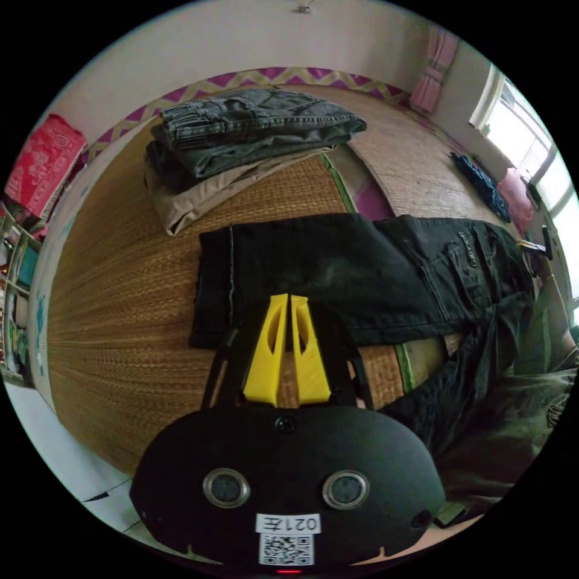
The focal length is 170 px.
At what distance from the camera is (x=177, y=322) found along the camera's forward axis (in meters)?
0.18

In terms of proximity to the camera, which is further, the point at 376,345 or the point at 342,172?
the point at 342,172

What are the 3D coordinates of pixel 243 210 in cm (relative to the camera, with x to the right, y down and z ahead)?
(-7.2, -12.1, 22.4)

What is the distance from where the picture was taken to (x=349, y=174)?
0.28 metres

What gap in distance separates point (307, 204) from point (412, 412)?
0.32 meters

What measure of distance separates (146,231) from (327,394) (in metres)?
0.34

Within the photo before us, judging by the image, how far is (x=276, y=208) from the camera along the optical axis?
226mm

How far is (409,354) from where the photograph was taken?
0.19 m

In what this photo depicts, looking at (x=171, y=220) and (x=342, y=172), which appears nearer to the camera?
(x=171, y=220)

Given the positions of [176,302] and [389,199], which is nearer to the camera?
[176,302]

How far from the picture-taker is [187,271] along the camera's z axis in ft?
0.66

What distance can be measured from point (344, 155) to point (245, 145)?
243 mm

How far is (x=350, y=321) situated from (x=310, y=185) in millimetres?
215

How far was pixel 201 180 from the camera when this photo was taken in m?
0.19

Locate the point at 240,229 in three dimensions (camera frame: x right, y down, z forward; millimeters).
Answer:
(-70, -88, 214)

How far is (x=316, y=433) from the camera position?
4.3 centimetres

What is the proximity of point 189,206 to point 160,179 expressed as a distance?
115mm

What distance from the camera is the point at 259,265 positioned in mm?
201

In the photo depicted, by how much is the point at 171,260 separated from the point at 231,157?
0.564ft

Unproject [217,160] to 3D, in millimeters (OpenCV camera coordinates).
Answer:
(-105, -186, 180)

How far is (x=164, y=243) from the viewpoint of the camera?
0.21 meters
